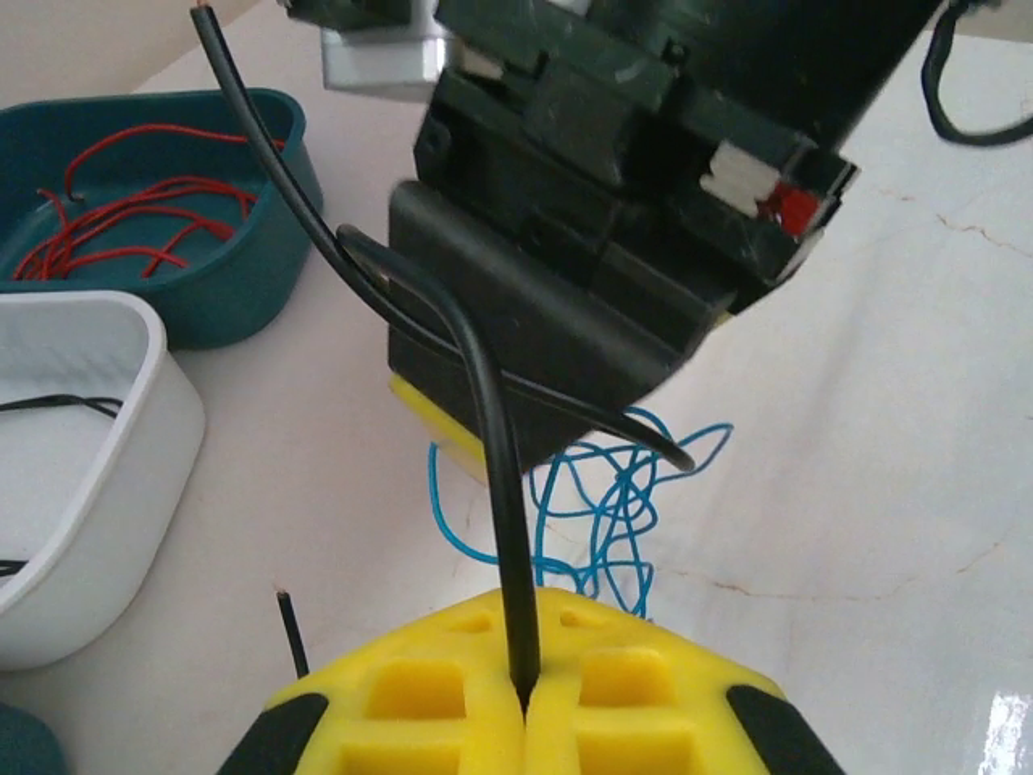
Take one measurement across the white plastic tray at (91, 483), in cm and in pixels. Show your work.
True size: about 14.9 cm
Opposite edges: (102, 293), (102, 632)
Apparent size = 632 - 293 = 339 px
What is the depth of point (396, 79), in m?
0.143
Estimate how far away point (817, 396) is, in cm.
28.6
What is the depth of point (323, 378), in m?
0.330
